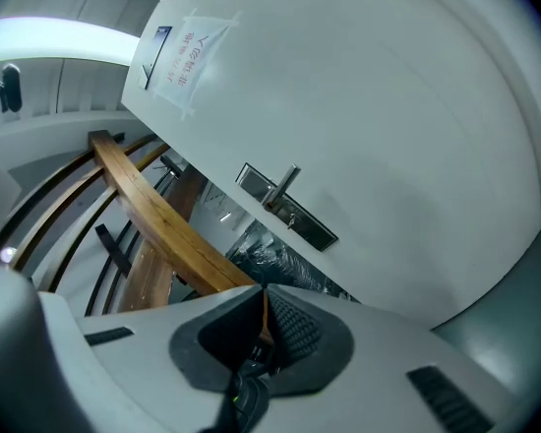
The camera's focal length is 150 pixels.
Depth to the key at x=291, y=221, please.
Options: 43.8 cm | 28.3 cm
43.8 cm

whats closer to the camera point x=392, y=268 or point x=310, y=119
Options: point x=310, y=119 | point x=392, y=268
point x=310, y=119

Of point x=231, y=91 and point x=199, y=207, which has the smaller depth?
Options: point x=199, y=207 | point x=231, y=91
point x=231, y=91

How much more distant from the viewpoint is point x=137, y=284 than point x=341, y=124?
Options: 5.4 cm | 9.7 cm | 17.4 cm
17.4 cm

What distance is point x=304, y=155 from the camera at?
Options: 10.2 cm | 15.5 cm | 35.4 cm | 23.4 cm
35.4 cm

